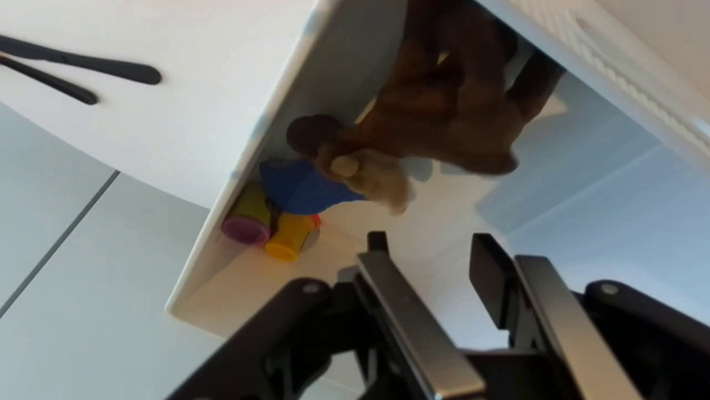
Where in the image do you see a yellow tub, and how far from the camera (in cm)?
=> column 289, row 236, 45.7 centimetres
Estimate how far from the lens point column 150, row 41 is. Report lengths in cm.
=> approx. 35.6 centimetres
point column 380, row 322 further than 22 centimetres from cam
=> no
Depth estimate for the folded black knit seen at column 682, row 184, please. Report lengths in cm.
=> This photo doesn't show any folded black knit.
